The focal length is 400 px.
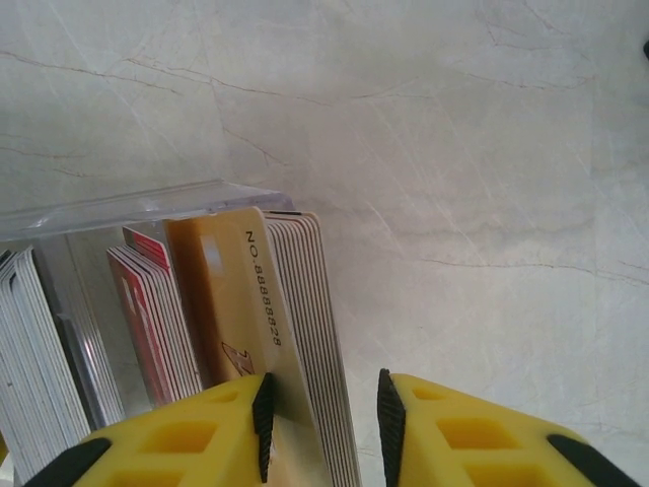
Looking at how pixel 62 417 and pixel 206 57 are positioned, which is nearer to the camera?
pixel 62 417

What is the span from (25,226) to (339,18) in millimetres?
140

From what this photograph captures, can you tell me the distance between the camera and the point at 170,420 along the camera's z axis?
7.0 cm

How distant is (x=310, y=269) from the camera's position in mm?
83

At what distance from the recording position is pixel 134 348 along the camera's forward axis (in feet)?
0.518

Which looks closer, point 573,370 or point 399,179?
point 399,179

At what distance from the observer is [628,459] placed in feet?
0.687

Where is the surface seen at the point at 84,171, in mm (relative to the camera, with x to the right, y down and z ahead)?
(-87, -27, 146)

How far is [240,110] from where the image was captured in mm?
148

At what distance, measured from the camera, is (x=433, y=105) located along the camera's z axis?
156 millimetres

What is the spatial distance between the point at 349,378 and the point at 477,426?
11.4 cm

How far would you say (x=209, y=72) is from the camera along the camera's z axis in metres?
0.144

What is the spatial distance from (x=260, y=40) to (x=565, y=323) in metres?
0.181

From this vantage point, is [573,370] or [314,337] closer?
[314,337]

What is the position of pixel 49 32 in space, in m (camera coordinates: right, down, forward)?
(-0.093, -0.073, 0.135)

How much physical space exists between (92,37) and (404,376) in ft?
0.488

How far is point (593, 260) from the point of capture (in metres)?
0.180
